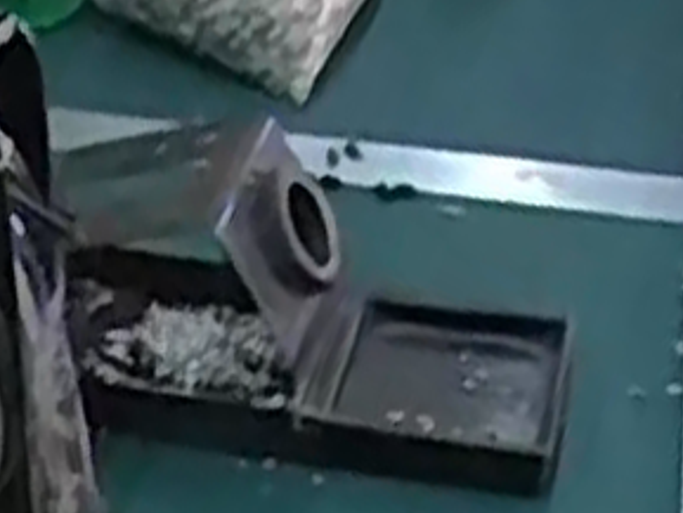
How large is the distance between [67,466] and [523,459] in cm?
12.9

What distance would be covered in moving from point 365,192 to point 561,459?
0.157 m

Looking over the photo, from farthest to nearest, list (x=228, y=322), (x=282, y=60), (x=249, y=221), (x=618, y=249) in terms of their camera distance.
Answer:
1. (x=282, y=60)
2. (x=618, y=249)
3. (x=228, y=322)
4. (x=249, y=221)

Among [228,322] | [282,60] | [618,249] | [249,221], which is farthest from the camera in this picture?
[282,60]

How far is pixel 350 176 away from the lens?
62.0 cm

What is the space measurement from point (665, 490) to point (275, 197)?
0.426 ft

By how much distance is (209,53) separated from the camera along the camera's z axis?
2.241ft

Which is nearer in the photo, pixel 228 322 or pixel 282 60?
pixel 228 322

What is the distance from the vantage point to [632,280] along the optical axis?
57.2 cm

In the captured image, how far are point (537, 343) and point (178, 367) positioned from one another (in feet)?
0.348

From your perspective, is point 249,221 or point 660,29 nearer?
point 249,221

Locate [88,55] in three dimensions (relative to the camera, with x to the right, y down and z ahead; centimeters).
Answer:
(-10.6, -8.4, 71.9)

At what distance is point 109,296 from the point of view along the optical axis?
548 millimetres

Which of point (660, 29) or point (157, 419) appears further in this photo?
point (660, 29)

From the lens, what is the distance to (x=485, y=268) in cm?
56.4

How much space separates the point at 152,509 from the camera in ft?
1.530

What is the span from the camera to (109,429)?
493 mm

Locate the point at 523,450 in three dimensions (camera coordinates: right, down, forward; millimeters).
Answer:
(48, 51, 473)

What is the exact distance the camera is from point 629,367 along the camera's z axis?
52.4 centimetres

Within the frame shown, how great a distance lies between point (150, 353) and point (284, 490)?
0.204 ft

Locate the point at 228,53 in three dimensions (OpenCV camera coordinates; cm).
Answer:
(-4.4, -7.9, 67.3)

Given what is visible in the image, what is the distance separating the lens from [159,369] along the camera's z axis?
0.507 meters

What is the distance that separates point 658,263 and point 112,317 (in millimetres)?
183
